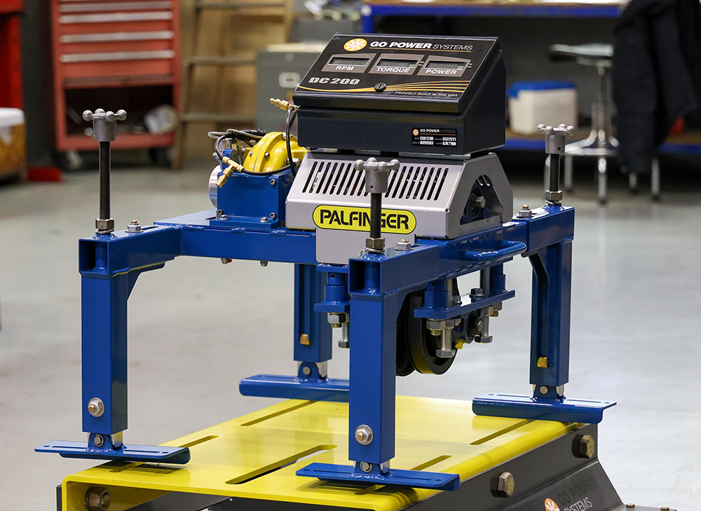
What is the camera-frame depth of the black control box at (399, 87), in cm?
339.9
